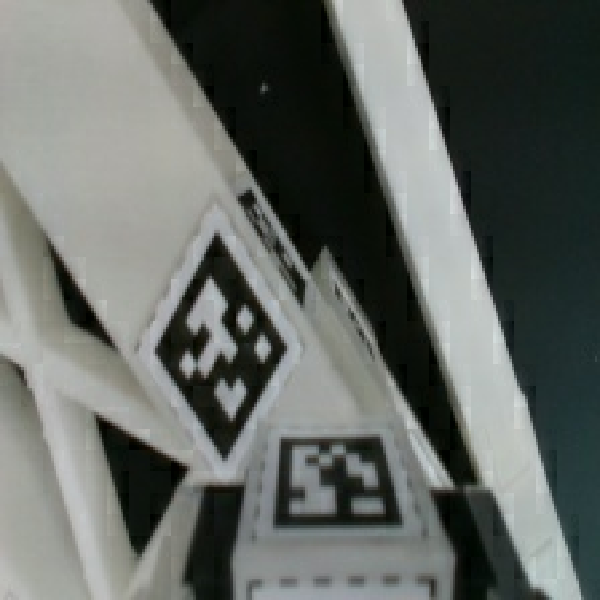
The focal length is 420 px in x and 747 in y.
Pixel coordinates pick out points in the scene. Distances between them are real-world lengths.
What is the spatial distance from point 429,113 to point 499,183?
0.049m

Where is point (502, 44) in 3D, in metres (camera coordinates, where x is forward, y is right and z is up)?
(0.167, 0.078, 0.055)

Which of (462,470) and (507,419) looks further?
(462,470)

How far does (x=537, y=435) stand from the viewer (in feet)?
0.609

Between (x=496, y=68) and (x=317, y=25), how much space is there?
72mm

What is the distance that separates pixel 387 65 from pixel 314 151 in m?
0.042

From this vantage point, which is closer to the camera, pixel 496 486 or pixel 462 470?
pixel 496 486

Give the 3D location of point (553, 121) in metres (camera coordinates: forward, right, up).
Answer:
(0.170, 0.099, 0.039)

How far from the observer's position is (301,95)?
6.81 inches

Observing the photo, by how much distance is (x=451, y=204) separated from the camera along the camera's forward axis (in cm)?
14.6

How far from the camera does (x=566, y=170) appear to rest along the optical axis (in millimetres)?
172

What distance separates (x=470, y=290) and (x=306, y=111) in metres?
0.075

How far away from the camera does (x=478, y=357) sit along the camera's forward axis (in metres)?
0.152

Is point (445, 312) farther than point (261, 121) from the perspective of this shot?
No

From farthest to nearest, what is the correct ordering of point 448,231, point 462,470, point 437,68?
point 462,470 → point 437,68 → point 448,231

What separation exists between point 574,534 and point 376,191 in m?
0.125

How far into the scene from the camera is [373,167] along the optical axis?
175 millimetres

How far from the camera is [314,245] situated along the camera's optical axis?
0.589ft

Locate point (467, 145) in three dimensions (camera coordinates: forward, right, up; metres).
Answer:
(0.172, 0.066, 0.034)

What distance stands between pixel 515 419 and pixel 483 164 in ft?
0.191

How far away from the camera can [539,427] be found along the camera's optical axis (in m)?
0.185

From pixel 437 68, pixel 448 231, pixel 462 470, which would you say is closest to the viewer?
pixel 448 231

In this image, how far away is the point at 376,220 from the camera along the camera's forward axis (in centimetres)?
17.8
